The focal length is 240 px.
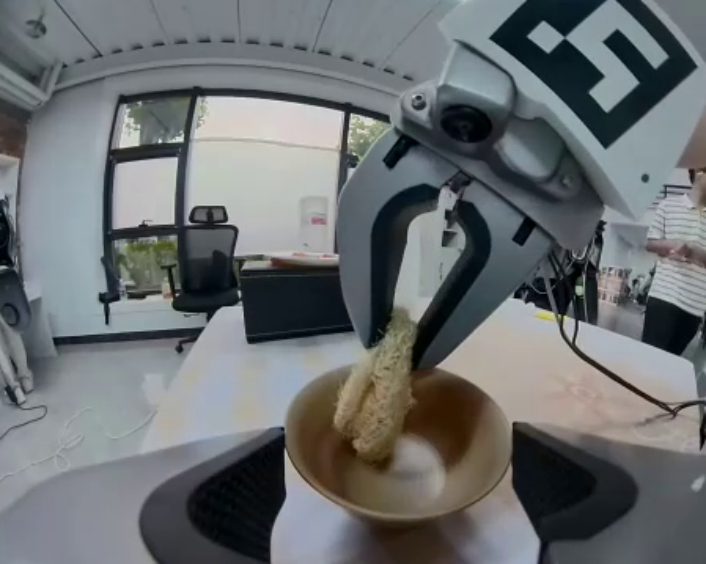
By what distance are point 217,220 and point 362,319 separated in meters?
2.545

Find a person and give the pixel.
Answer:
(686, 255)

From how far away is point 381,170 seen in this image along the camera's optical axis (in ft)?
0.389

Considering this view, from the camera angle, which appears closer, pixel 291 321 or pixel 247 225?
pixel 291 321

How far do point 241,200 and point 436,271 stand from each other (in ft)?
7.883

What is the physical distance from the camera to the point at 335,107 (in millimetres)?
2740

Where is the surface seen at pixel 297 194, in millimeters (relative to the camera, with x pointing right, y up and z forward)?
(-668, 1049, 2821)

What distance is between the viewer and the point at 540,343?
322 mm

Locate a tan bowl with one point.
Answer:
[441, 459]

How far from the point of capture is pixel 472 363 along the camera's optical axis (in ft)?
0.877

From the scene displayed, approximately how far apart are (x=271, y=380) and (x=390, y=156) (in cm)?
23.5

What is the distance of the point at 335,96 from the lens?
2.622 metres

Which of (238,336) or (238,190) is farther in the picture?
(238,190)

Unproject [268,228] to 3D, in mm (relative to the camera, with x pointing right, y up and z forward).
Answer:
(-1000, 632, 2795)

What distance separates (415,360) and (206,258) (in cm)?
254.3

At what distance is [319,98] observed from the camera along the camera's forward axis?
104.12 inches

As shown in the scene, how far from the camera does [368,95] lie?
2.567 meters

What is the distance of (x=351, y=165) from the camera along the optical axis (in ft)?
9.540

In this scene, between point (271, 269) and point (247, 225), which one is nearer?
point (271, 269)
